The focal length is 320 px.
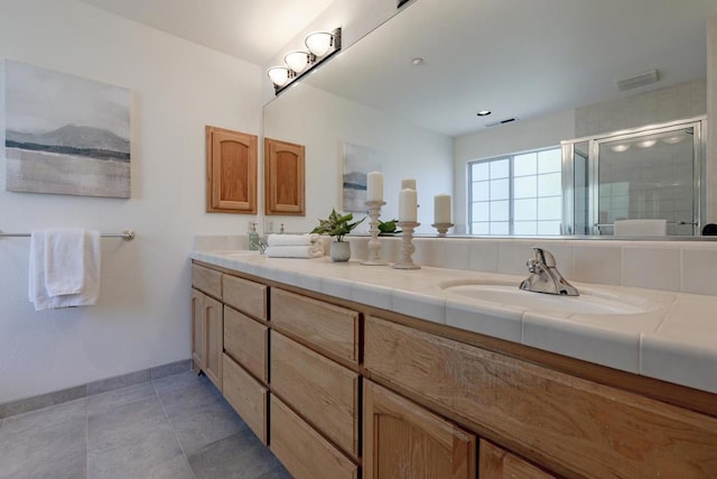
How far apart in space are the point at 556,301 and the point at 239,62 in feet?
8.30

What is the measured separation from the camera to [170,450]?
1.36 m

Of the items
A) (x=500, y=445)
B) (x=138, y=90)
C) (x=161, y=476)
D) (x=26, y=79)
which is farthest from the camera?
(x=138, y=90)

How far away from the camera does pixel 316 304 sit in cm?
94

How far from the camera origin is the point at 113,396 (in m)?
1.79

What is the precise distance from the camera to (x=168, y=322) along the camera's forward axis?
2053 millimetres

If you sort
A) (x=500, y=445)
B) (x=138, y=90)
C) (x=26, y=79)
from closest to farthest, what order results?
1. (x=500, y=445)
2. (x=26, y=79)
3. (x=138, y=90)

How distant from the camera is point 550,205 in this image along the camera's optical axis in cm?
99

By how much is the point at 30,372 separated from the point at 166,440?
2.89ft

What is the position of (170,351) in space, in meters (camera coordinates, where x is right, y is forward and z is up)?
(-1.21, 2.06, -0.72)

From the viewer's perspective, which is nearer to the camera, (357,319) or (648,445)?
(648,445)

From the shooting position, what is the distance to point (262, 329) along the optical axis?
3.96 ft

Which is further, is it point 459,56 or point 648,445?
point 459,56

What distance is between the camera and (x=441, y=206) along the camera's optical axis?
1275mm

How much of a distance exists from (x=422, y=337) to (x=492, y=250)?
587 mm

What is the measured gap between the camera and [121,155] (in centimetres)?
185

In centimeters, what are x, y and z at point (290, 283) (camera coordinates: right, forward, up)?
(-22, 106, -14)

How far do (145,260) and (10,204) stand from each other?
2.08 feet

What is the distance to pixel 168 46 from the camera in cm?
203

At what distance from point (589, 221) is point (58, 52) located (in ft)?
8.36

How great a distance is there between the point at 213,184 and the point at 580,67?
6.83 ft

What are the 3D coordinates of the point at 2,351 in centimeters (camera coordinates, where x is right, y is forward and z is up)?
(-176, 158, -55)

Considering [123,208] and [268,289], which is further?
[123,208]
